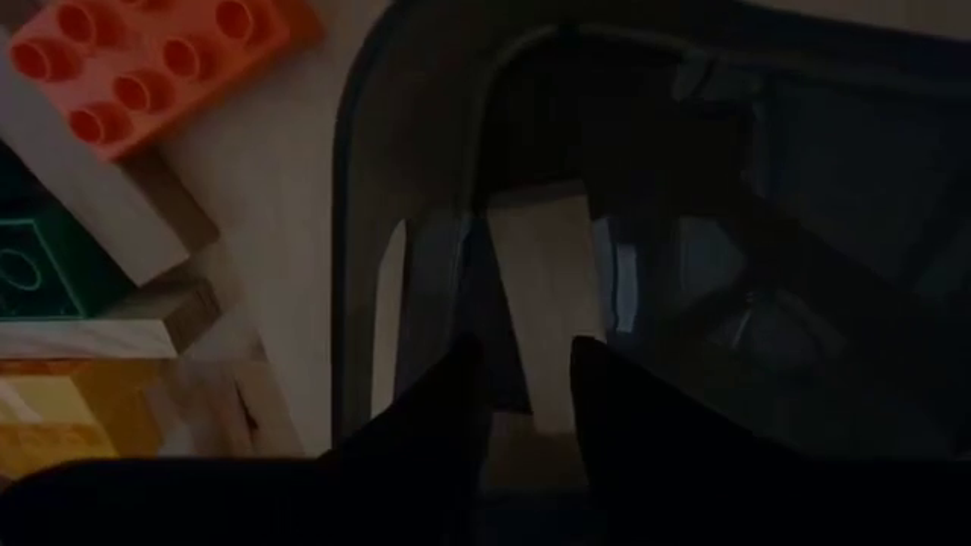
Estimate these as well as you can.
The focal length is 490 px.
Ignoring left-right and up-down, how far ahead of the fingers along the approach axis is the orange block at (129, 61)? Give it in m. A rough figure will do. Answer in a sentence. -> For the fingertips to be even with the orange block at (129, 61), the arm must advance 0.03m.
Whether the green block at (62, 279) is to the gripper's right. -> no
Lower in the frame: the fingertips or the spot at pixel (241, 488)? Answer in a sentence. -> The spot at pixel (241, 488) is lower in the frame.
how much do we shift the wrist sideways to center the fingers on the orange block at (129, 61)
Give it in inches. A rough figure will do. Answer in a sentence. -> Measured left/right from the fingertips, the orange block at (129, 61) sits 4in to the left.
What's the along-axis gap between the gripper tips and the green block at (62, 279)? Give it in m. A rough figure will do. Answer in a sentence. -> The green block at (62, 279) lies ahead of the gripper tips, along the gripper axis, by 0.03m.
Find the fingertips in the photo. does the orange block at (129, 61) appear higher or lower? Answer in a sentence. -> The orange block at (129, 61) is higher in the photo.
